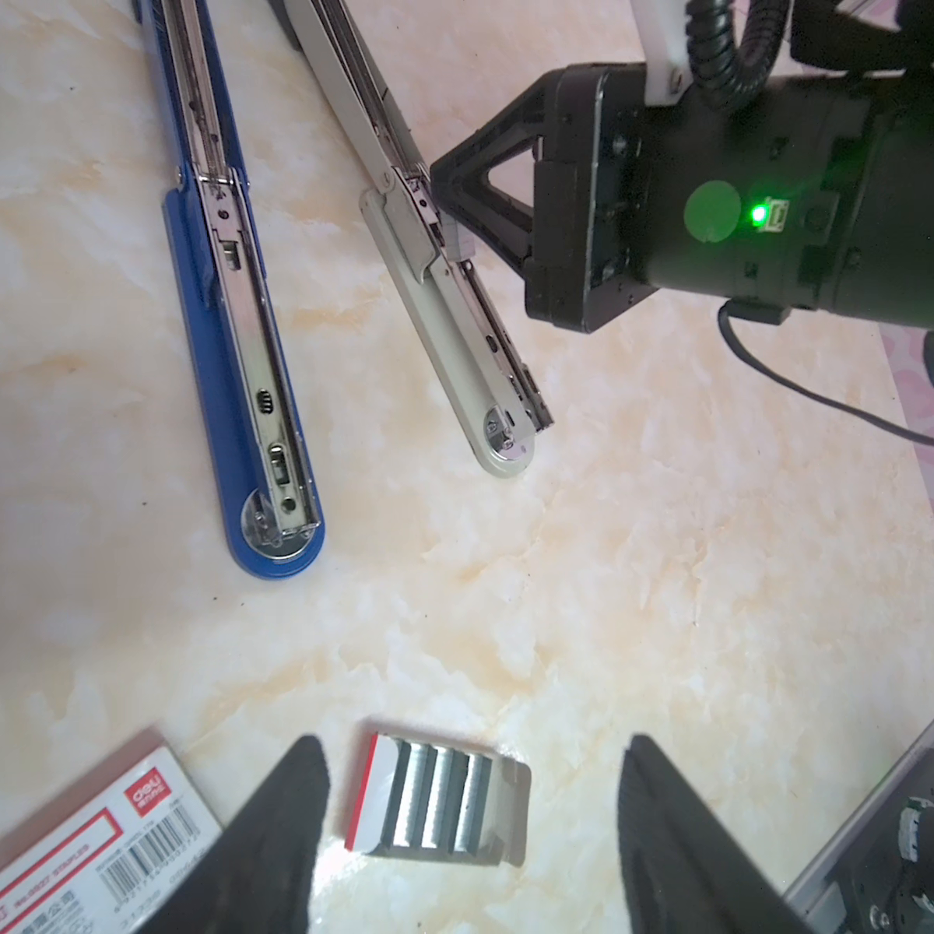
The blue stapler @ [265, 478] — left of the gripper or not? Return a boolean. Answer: True
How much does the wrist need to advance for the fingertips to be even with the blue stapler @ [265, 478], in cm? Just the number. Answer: 10.6
